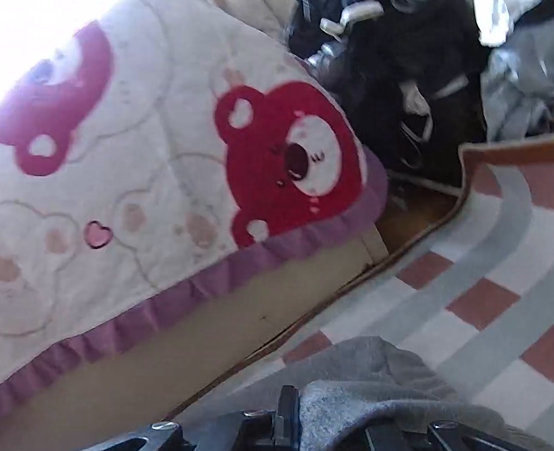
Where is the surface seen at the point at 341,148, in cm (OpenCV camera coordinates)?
(8.4, -10.4, 55.3)

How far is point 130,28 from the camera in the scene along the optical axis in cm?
51.2

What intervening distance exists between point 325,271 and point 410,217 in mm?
212

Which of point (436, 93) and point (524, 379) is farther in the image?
point (436, 93)

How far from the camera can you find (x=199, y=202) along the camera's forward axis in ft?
1.772

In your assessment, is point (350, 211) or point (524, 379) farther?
point (350, 211)

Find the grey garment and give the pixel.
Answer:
(363, 394)

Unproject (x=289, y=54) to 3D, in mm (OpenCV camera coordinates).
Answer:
(15, -242, 556)

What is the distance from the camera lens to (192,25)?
52.9 cm

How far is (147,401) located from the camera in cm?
56.6

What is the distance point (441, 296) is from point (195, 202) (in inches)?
13.17

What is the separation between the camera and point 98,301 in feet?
1.675

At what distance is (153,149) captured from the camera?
0.520 meters

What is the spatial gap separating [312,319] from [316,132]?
10.53 inches

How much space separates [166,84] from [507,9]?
16.21 inches

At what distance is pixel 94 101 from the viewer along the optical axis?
1.649 ft

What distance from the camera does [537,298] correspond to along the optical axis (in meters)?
0.389

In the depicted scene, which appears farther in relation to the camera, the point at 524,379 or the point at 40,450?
the point at 40,450
